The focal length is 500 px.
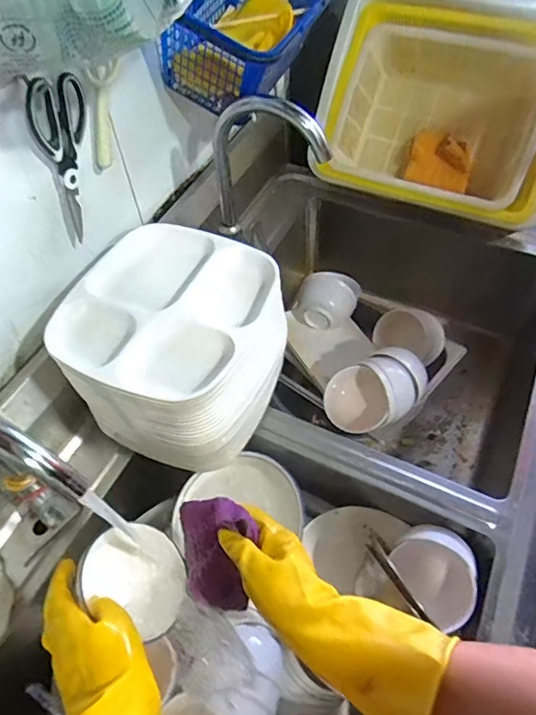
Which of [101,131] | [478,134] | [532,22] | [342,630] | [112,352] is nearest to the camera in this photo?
[342,630]

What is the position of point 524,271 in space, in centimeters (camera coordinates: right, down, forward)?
(46.9, -15.8, 90.9)

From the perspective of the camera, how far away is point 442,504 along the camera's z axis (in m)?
0.66

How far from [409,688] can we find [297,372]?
61.0cm

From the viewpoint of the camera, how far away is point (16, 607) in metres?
0.61

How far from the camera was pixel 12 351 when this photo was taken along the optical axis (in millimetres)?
644

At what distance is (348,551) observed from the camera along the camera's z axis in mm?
724

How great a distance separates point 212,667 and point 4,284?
1.606 feet

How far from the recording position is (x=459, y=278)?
1012 mm

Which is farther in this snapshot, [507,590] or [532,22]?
[532,22]

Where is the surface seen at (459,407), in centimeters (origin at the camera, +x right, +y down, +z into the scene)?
(38.2, 10.0, 99.2)

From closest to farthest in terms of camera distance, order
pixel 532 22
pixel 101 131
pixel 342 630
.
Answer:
pixel 342 630
pixel 101 131
pixel 532 22

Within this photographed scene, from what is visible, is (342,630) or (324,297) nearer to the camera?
(342,630)

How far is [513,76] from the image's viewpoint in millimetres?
881

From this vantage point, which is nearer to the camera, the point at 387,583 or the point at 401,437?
the point at 387,583

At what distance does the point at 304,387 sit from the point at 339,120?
0.50m

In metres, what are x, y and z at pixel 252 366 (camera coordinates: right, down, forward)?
(-0.019, 0.011, 0.602)

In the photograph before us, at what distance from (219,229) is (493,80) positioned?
1.880 ft

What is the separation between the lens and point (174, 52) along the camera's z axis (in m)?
0.67

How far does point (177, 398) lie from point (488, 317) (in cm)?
72.6

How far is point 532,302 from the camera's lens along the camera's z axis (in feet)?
2.96

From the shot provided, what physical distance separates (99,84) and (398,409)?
0.60 metres

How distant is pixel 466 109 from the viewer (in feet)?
3.23
